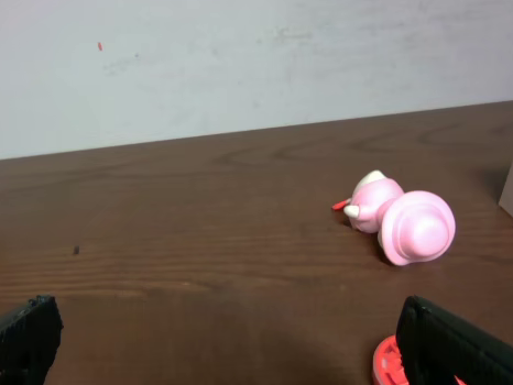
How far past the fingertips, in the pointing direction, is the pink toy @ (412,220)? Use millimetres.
About 182 millimetres
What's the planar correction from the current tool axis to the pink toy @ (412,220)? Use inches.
Right 6.2 inches, then down 3.2 inches
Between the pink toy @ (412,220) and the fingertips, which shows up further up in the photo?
The pink toy @ (412,220)
